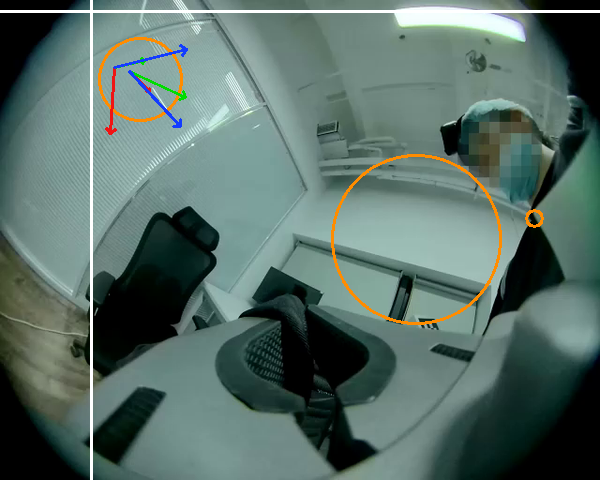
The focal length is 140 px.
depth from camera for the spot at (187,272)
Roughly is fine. 0.8 metres
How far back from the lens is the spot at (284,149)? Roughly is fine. 1.5 metres
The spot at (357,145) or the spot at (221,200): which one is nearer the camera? the spot at (221,200)
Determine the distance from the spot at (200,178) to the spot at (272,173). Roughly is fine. 0.8 metres
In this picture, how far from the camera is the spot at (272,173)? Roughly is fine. 1.5 metres
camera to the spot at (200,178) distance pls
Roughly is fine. 1.0 metres
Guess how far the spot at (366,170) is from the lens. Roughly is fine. 1.8 metres
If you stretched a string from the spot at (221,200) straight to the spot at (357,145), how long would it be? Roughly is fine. 1.9 metres
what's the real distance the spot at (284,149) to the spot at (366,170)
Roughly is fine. 1.2 metres
